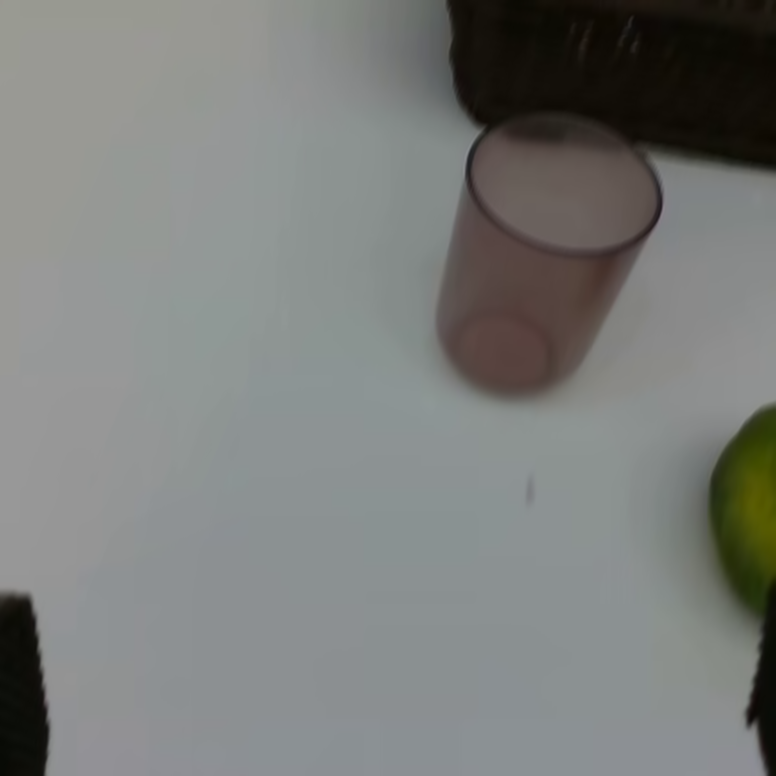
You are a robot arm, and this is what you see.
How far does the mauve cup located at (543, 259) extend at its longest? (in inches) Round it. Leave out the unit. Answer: 4
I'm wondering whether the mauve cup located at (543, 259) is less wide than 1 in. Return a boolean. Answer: false
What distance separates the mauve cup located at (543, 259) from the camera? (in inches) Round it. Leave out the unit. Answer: 14
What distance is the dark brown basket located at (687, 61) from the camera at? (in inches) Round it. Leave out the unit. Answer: 19
